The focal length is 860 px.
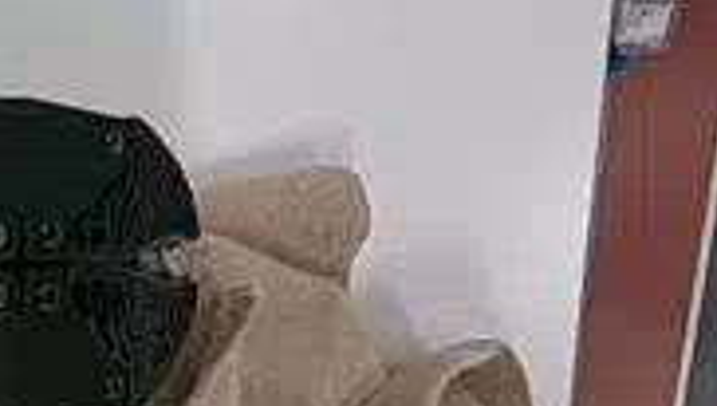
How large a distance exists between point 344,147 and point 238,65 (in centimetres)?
7.3

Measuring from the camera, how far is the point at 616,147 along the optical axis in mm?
2337

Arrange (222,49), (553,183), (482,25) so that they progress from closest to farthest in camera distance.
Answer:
1. (222,49)
2. (482,25)
3. (553,183)

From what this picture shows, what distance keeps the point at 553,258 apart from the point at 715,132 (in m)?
2.53

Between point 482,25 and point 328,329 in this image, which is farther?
point 482,25

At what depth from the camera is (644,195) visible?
2530mm

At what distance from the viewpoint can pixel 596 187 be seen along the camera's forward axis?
230.5cm

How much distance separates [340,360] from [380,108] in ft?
0.40

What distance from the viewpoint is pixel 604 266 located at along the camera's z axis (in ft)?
8.01

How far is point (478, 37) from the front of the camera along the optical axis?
461 millimetres

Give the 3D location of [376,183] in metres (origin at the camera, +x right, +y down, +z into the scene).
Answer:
(0.010, -0.009, 0.429)

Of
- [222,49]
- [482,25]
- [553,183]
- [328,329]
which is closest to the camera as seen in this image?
[222,49]

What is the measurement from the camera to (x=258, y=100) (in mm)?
368

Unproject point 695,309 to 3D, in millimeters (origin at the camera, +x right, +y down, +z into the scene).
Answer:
(1272, 399, 3064)

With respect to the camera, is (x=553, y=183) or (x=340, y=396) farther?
(x=553, y=183)

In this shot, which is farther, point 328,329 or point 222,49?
point 328,329

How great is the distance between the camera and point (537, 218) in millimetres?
543

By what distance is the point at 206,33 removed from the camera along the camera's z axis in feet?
1.13

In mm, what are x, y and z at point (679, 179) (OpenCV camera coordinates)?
(1056, -81, 2702)

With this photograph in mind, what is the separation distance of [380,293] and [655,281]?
250.3 centimetres

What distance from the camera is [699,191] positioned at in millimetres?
2853

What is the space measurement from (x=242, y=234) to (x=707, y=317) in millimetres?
3213

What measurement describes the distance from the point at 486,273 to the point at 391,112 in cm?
13.9
